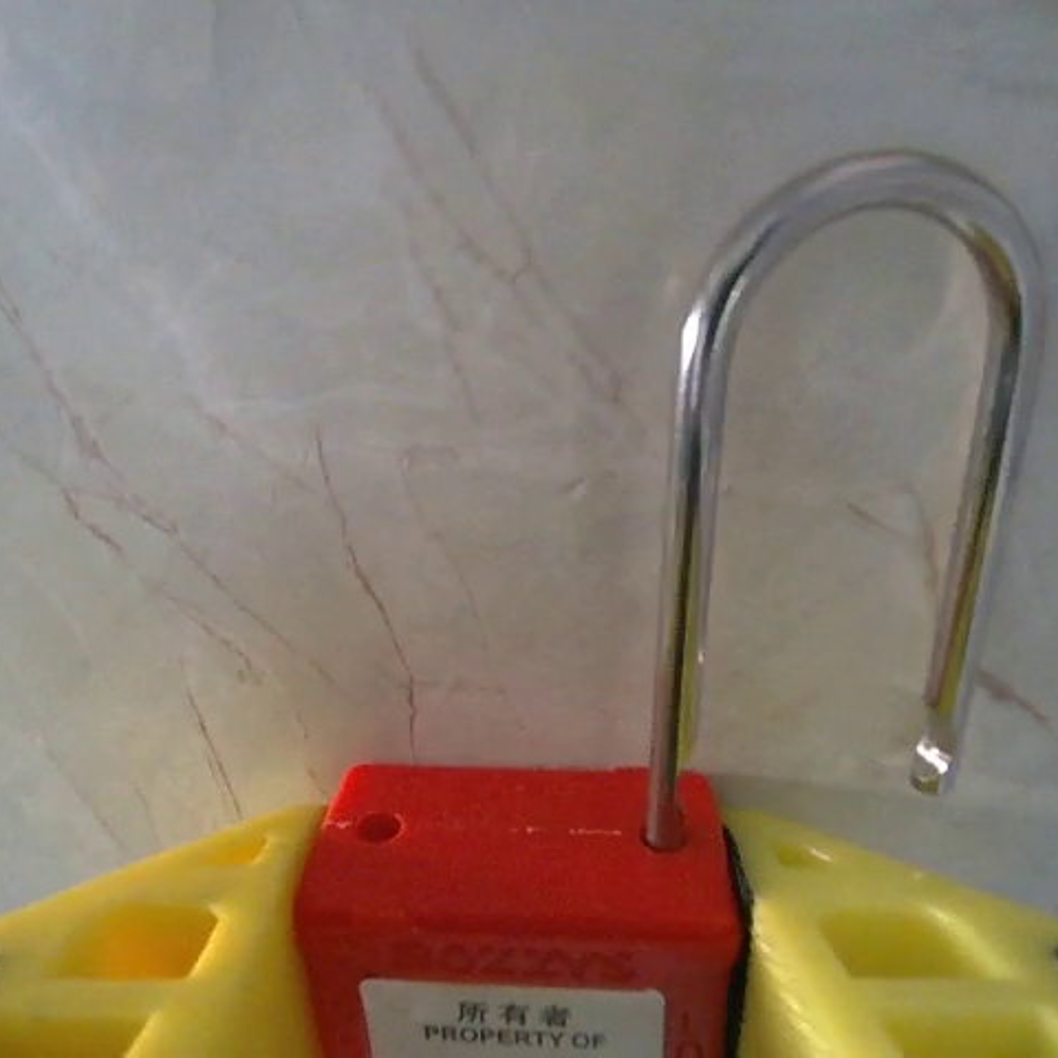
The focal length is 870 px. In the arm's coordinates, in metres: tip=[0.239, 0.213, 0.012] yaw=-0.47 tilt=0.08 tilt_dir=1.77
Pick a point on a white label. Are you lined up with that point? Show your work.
White label: pixel (514, 1019)
Spot straight below the gripper: (519, 858)
Offset right in the image: about 0.000 m
Offset up in the image: about 0.000 m
Image right, in the arm's axes = (cos(yaw), sin(yaw)) = (cos(-0.47), sin(-0.47)) = (0.892, -0.453)
Image up, in the arm's axes = (-sin(yaw), cos(yaw)) = (0.453, 0.892)
Move = offset right * image right + offset up * image up = 0.000 * (0.892, -0.453) + 0.000 * (0.453, 0.892) = (0.000, 0.000) m
New position = tip + move = (0.239, 0.213) + (0.000, 0.000) = (0.239, 0.213) m
Length of the move = sqrt(0.000^2 + 0.000^2) = 0.000 m
Lined up (within 0.02 m)? 0.000 < 0.02, so yes
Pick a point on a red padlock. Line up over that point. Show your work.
Red padlock: pixel (521, 893)
Spot straight below the gripper: (519, 858)
Offset right in the image: about 0.001 m
Offset up in the image: about 0.012 m (measured in the arm's xy plane; from this camera angle, the point appears below the landing spot)
Image right, in the arm's axes = (cos(yaw), sin(yaw)) = (cos(-0.47), sin(-0.47)) = (0.892, -0.453)
Image up, in the arm's axes = (-sin(yaw), cos(yaw)) = (0.453, 0.892)
Move = offset right * image right + offset up * image up = 0.001 * (0.892, -0.453) + 0.012 * (0.453, 0.892) = (0.006, 0.010) m
New position = tip + move = (0.239, 0.213) + (0.006, 0.010) = (0.245, 0.223) m
Length of the move = sqrt(0.006^2 + 0.010^2) = 0.012 m
Lined up before the move (within 0.02 m)? 0.012 < 0.02, so yes
